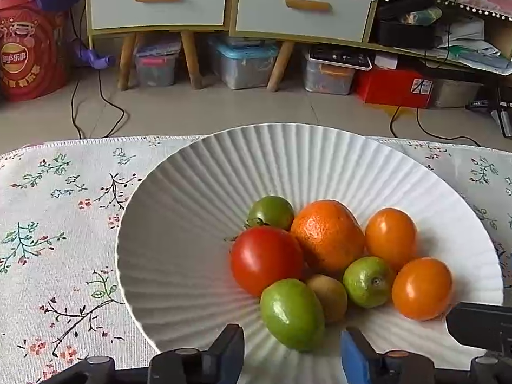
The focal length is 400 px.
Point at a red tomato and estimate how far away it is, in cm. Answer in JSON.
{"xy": [266, 259], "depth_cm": 19.6}
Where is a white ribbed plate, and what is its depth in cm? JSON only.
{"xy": [175, 218], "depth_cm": 21.8}
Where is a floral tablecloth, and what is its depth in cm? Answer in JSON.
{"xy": [6, 251], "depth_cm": 21.8}
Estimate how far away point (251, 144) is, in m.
0.267
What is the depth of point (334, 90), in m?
1.160
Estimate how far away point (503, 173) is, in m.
0.364
